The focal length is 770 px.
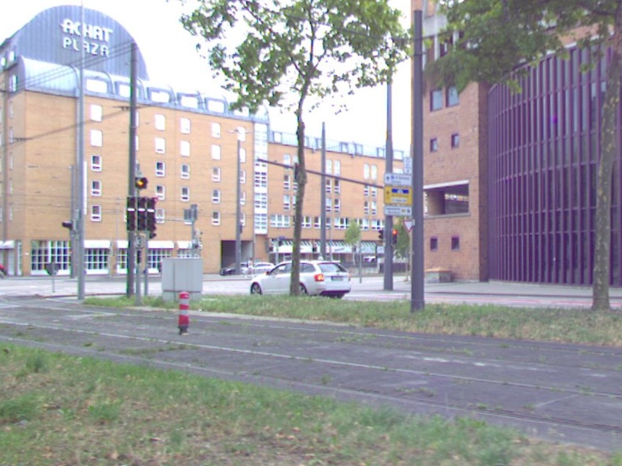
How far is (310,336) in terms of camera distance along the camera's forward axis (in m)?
15.0

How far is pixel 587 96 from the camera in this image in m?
34.9

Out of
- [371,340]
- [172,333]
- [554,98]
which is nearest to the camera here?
[371,340]

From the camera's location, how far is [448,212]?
2239 inches

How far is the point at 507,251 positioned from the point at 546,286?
508 cm

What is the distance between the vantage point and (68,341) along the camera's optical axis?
15.7 metres

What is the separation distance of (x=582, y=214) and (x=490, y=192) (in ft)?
36.1

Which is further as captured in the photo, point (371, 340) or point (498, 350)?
point (371, 340)

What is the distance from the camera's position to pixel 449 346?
12.4 metres

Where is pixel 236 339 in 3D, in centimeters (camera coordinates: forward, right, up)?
(1482, -133, -195)

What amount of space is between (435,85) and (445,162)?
5.29 metres

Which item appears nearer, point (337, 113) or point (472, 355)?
point (472, 355)

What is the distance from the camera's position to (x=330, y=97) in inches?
1053

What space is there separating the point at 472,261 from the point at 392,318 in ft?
102

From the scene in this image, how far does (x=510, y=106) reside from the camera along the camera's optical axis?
41423 mm

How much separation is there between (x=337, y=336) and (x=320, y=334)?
52 centimetres

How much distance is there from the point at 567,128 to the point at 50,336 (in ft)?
89.1

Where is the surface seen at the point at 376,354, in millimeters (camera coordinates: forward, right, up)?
(11890, 1050, -1835)

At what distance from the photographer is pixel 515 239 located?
41.1 m

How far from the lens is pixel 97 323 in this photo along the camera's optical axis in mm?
20560

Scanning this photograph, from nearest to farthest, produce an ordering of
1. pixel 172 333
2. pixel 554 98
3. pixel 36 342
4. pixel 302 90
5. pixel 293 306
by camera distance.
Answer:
pixel 36 342
pixel 172 333
pixel 293 306
pixel 302 90
pixel 554 98

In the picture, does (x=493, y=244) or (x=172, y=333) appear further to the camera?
(x=493, y=244)

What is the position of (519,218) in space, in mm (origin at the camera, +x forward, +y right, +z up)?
(40485, 11371, 808)
